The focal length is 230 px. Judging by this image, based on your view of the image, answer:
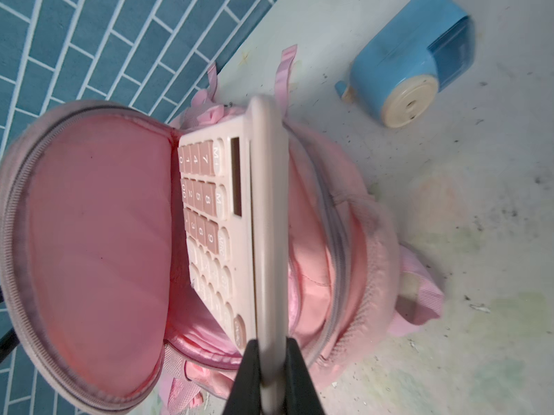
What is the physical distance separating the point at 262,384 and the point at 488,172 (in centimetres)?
23.6

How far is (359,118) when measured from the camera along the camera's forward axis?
0.280 meters

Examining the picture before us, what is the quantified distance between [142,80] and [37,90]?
190mm

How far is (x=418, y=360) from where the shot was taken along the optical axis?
8.04 inches

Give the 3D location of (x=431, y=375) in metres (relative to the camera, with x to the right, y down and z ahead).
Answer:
(0.131, 0.134, 0.197)

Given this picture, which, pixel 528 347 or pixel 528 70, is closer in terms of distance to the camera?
pixel 528 347

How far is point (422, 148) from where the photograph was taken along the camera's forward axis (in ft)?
0.772

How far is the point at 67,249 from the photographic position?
156mm

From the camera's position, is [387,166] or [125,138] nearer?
[125,138]

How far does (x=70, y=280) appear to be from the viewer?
0.152m

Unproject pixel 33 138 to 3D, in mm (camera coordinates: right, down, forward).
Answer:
(-163, -43, 153)

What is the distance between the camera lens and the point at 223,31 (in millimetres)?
457

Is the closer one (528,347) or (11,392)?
(528,347)

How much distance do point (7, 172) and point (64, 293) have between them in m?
0.078

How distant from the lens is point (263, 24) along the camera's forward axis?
42.3cm

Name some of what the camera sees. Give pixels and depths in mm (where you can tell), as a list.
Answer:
- pink calculator [215, 215]
- blue pencil sharpener [409, 72]: 202 mm

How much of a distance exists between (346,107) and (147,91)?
442mm

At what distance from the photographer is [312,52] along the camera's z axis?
0.343 meters
